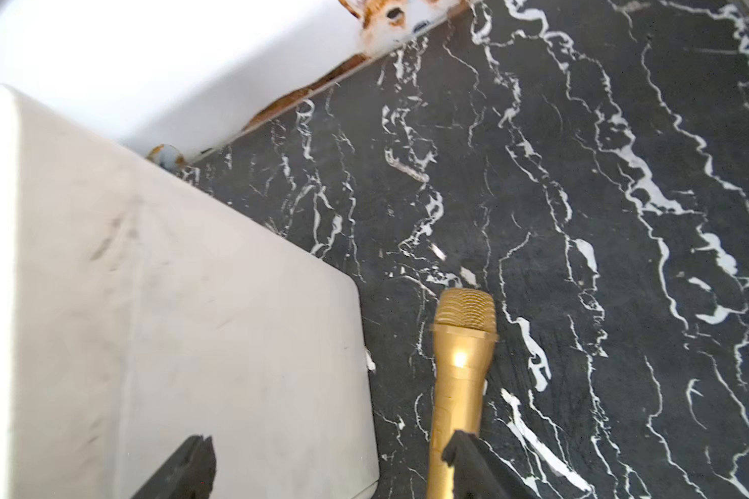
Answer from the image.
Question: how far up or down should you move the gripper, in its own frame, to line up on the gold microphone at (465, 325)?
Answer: Down 6.3 centimetres.

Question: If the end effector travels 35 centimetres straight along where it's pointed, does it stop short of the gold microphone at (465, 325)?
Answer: No.

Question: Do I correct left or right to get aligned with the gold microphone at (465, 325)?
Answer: Right.

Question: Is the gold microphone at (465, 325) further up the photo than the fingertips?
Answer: Yes.

